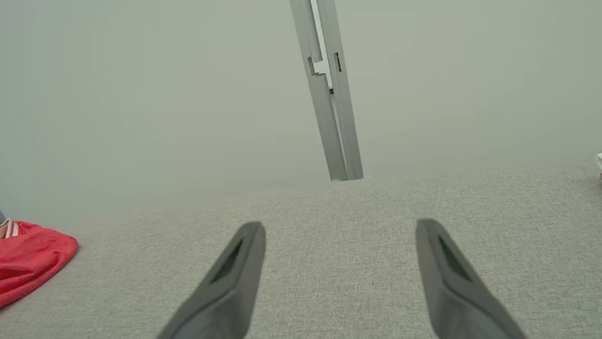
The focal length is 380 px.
In this image, the depth of the spot at <171, 38> is roughly 81.6 cm.
The range from the camera to the spot at <349, 107> is 77.8 cm.
The spot at <556, 22> lies at roughly 63.1 cm from the camera.
The spot at <272, 275> sits 33.8 cm from the camera.
